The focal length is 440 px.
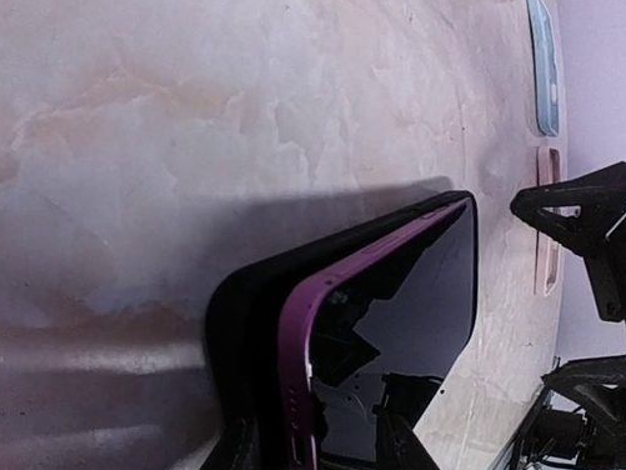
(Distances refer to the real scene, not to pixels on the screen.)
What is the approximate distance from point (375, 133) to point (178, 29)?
83 mm

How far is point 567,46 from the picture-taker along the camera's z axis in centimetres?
63.8

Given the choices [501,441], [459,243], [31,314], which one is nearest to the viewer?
[31,314]

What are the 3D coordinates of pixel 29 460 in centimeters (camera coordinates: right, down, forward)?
(-5.4, 4.4, 6.5)

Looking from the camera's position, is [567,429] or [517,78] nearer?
[517,78]

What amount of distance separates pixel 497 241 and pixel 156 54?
25.2 centimetres

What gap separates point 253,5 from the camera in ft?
0.335

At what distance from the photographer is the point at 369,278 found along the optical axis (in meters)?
0.104

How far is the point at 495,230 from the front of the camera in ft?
0.893

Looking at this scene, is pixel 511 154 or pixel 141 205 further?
pixel 511 154

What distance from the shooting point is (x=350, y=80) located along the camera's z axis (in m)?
0.136

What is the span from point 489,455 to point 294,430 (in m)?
0.333

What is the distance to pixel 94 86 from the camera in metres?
0.074

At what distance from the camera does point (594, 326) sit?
24.38 inches

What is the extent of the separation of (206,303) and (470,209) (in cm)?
13.8

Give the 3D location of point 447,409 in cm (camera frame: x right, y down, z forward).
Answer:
(7.6, 9.9, 22.8)

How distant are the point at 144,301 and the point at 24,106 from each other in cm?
4.5

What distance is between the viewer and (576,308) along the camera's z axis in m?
0.639

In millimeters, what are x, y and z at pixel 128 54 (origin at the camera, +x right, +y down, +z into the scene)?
(-37, -36, 78)

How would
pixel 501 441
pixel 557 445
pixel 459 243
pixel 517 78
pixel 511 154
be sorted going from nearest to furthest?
pixel 459 243
pixel 511 154
pixel 517 78
pixel 501 441
pixel 557 445

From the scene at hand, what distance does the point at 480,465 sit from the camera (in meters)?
0.312

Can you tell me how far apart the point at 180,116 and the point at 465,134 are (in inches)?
6.76

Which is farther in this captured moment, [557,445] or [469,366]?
[557,445]
